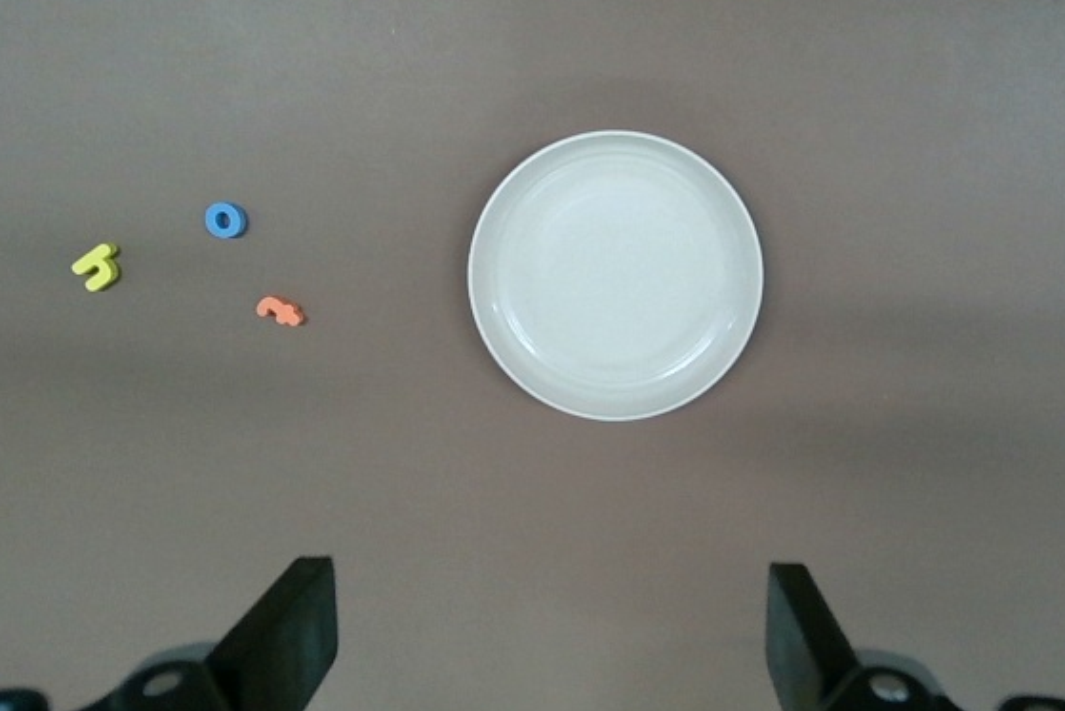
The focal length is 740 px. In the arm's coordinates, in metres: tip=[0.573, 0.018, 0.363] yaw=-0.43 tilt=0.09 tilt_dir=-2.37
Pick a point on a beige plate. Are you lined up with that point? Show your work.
Beige plate: pixel (618, 273)
Where the gripper would land: (603, 292)
Gap right in the image ≈ 0.010 m
Gap up in the image ≈ 0.014 m
Image right, in the arm's axes = (cos(yaw), sin(yaw)) = (cos(-0.43), sin(-0.43)) = (0.909, -0.417)
Image up, in the arm's axes = (-sin(yaw), cos(yaw)) = (0.417, 0.909)
Move = gap right × image right + gap up × image up = 0.010 × (0.909, -0.417) + 0.014 × (0.417, 0.909) = (0.015, 0.009) m
Goal = tip + move = (0.573, 0.018) + (0.015, 0.009) = (0.588, 0.027) m
Length of the move = √(0.015² + 0.009²) = 0.017 m
Lined up (within 0.02 m)? 0.017 < 0.02, so yes
